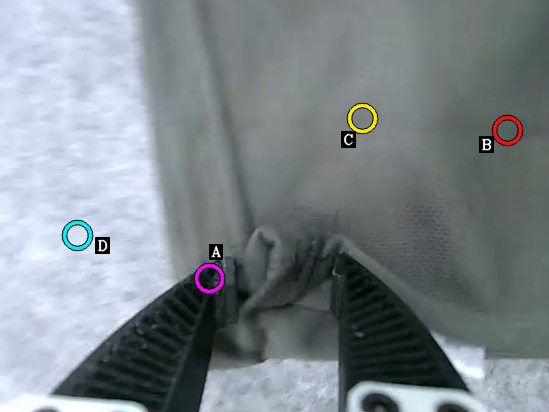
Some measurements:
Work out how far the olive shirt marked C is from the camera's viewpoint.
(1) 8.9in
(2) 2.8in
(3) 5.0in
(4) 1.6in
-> (3) 5.0in
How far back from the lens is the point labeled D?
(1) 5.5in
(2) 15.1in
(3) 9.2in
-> (1) 5.5in
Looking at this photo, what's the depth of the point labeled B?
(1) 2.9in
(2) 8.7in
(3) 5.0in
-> (3) 5.0in
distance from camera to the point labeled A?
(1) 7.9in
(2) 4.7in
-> (2) 4.7in
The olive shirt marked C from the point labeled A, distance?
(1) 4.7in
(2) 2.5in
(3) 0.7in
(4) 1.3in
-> (2) 2.5in
